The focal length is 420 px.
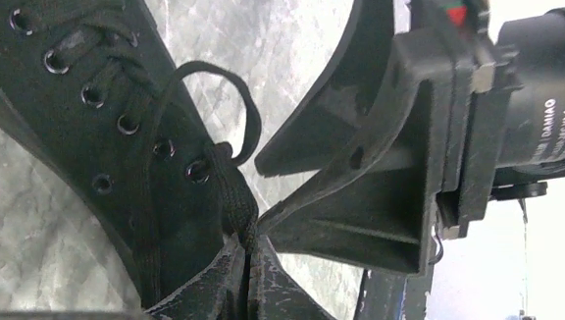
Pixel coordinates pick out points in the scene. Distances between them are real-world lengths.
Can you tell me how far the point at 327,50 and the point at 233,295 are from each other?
334mm

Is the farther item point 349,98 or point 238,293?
point 349,98

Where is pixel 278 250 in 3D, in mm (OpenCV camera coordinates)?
(-2, 42, 194)

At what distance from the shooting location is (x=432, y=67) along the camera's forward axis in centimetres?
11.5

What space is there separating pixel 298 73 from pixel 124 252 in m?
0.214

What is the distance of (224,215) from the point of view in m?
0.171

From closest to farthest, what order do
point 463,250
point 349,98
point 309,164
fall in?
point 349,98
point 309,164
point 463,250

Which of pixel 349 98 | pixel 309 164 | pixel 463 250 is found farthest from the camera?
pixel 463 250

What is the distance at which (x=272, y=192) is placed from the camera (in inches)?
11.63

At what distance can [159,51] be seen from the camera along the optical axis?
0.187m

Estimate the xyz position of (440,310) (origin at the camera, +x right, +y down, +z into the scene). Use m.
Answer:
(0.181, 0.172, 0.477)

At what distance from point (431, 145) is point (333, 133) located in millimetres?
90

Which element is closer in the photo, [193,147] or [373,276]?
[193,147]

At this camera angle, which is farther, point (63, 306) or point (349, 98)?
point (349, 98)

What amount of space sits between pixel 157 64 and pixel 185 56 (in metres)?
0.079

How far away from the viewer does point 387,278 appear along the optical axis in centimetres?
39.8

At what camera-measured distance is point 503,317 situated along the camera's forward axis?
2.180ft

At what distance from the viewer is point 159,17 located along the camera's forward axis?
0.823 feet

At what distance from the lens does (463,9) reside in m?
0.134

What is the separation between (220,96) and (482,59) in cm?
18.2

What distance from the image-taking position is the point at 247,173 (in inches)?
11.02

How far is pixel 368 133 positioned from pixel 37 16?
0.123 metres

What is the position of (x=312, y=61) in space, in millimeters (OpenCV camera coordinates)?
(25, -84, 372)
